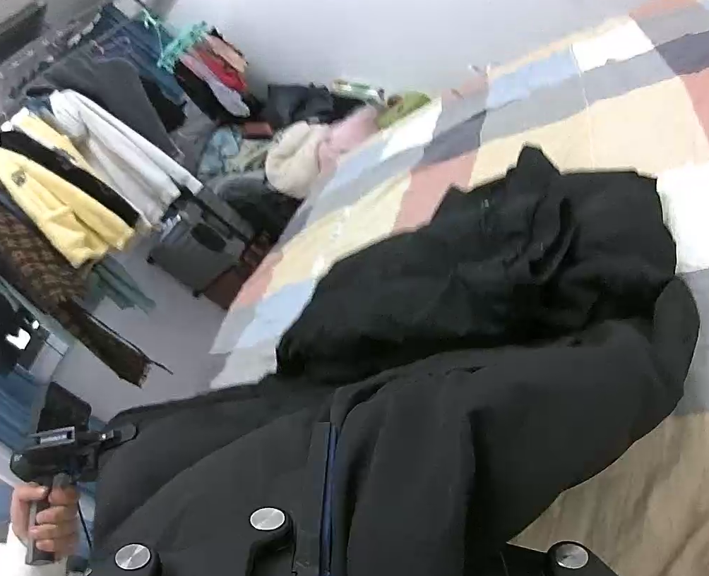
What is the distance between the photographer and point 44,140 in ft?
4.030

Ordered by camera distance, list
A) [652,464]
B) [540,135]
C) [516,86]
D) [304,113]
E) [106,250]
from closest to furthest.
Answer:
1. [652,464]
2. [540,135]
3. [516,86]
4. [106,250]
5. [304,113]

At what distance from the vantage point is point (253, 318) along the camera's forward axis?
1071 millimetres

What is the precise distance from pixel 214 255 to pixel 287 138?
72.1 cm

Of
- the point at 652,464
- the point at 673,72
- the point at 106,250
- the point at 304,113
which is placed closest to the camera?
the point at 652,464

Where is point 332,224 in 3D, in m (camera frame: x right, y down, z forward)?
(-0.057, -0.164, 1.113)

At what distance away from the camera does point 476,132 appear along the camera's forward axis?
2.924 ft

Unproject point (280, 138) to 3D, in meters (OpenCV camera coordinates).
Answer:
(-0.385, -0.797, 2.183)

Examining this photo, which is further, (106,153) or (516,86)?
(106,153)

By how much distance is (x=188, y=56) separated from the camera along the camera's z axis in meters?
1.849

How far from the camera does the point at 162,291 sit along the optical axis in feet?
7.991

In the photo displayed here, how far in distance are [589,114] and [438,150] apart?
393 mm

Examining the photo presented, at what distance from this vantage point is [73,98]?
4.425 ft

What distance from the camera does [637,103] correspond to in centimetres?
54.6

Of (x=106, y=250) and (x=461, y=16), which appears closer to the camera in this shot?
(x=106, y=250)

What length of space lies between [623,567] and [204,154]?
2.520 m

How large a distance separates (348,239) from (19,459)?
0.788 metres

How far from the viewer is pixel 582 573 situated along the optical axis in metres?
0.066

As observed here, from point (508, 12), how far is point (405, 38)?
1.737ft

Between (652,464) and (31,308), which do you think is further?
(31,308)

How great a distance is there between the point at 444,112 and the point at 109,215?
112.9cm

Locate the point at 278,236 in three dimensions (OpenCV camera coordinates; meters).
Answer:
(-0.409, -0.280, 2.315)

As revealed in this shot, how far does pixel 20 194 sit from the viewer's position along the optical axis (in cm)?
114.2
